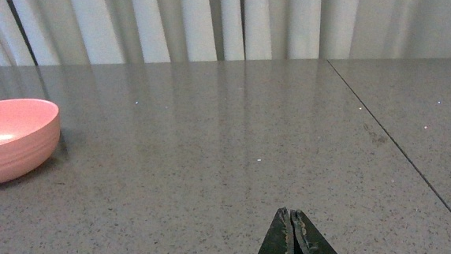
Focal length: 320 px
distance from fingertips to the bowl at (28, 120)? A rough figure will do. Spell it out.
three hundred ninety-eight millimetres
